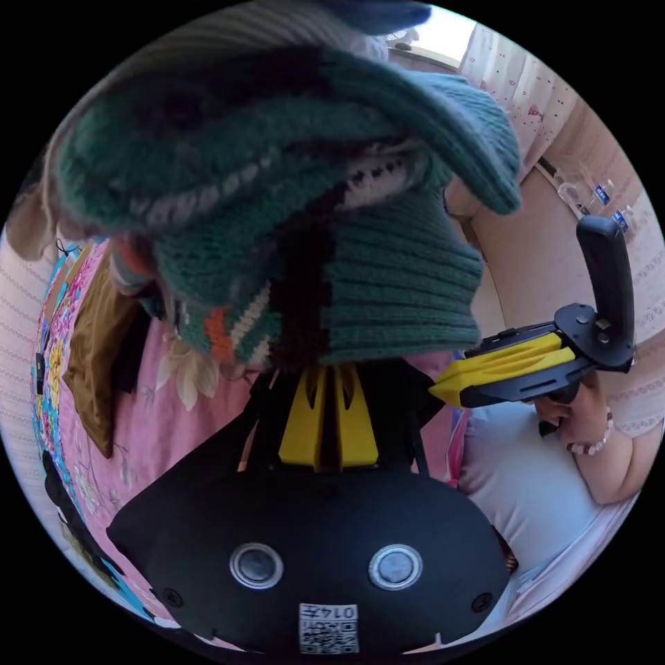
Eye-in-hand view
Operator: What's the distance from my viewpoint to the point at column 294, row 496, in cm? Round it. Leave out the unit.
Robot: 4
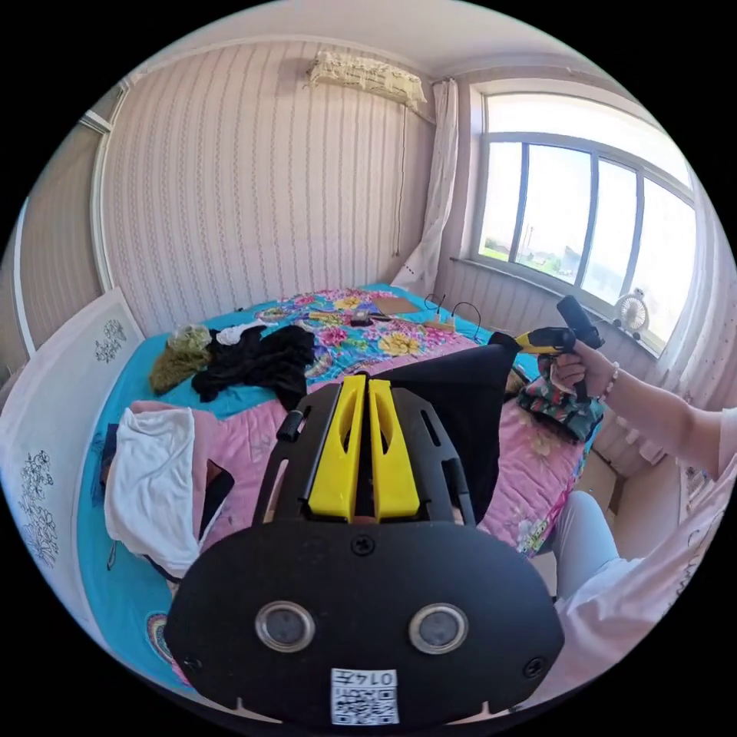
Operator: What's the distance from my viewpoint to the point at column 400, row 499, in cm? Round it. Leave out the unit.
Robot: 6
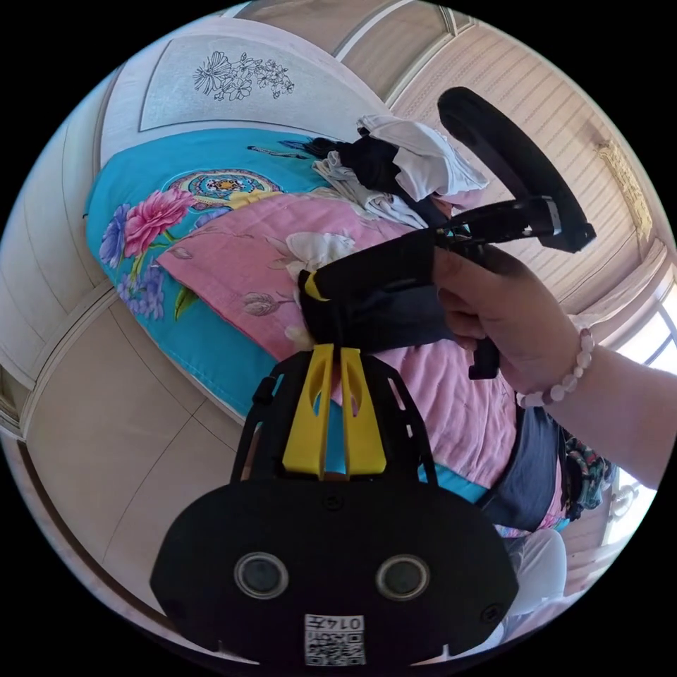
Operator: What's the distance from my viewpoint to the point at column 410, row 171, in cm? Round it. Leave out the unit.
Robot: 26
